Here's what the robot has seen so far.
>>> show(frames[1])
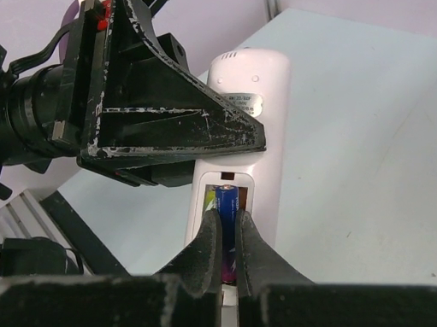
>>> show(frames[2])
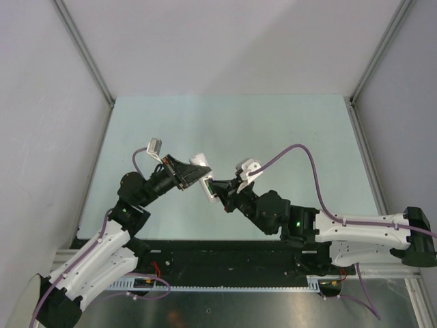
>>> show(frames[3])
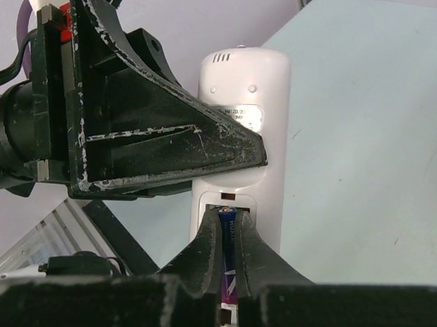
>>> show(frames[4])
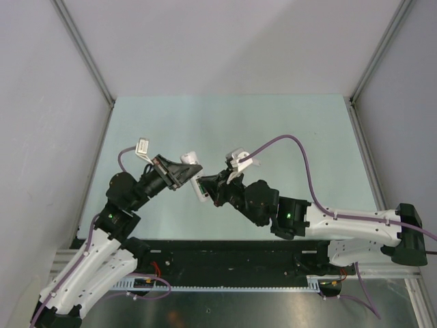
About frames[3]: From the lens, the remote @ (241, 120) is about 149 mm away.
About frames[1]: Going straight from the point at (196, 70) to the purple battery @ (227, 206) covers 705 mm.
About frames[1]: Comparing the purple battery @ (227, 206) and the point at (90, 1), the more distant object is the point at (90, 1).
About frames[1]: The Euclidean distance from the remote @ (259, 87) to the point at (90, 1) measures 107 mm.
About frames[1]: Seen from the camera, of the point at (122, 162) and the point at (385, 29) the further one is the point at (385, 29).
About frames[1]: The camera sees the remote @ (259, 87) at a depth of 163 mm.
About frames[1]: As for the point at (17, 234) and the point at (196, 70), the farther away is the point at (196, 70).
